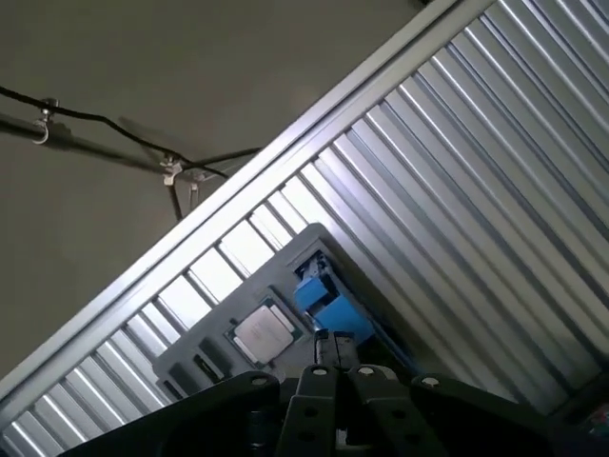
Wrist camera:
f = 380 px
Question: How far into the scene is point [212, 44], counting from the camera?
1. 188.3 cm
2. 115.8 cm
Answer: 2. 115.8 cm

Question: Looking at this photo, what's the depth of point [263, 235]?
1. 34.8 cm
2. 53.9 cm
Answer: 1. 34.8 cm

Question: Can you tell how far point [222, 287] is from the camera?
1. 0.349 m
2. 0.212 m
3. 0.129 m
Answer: 1. 0.349 m

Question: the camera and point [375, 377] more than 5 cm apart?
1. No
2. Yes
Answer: 2. Yes

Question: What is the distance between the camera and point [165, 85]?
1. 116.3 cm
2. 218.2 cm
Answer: 1. 116.3 cm

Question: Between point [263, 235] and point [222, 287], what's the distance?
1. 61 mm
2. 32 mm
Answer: 1. 61 mm

